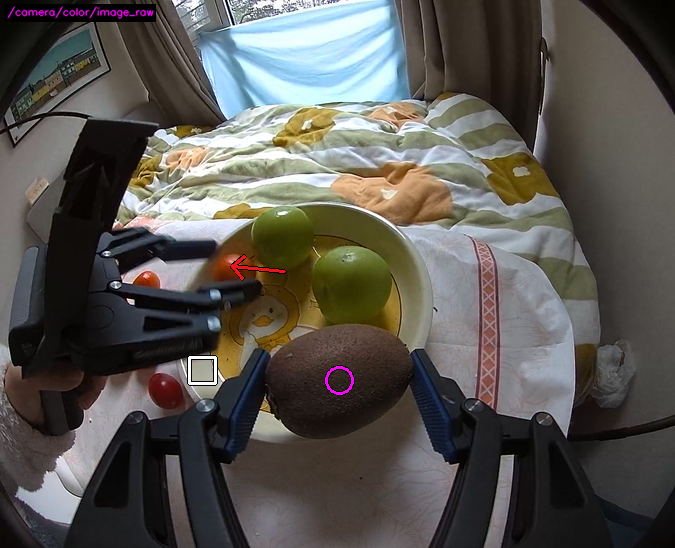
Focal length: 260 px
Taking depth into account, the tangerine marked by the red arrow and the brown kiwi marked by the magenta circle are 15.2 cm apart.
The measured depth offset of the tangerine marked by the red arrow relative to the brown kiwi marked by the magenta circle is 11.3 cm.
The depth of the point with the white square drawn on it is 17.0 cm.
